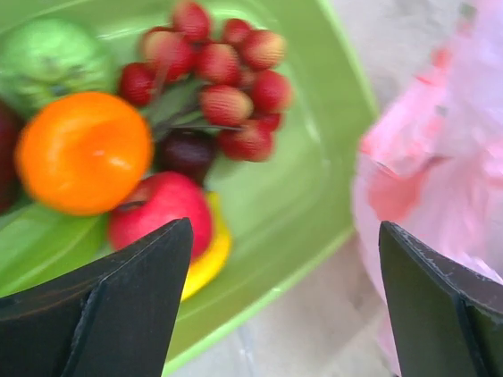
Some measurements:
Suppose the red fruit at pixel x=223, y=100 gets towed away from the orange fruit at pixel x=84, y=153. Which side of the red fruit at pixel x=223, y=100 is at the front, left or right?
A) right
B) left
A) right
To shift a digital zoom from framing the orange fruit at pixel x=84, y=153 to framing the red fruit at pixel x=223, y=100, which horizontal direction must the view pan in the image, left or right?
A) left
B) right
B) right
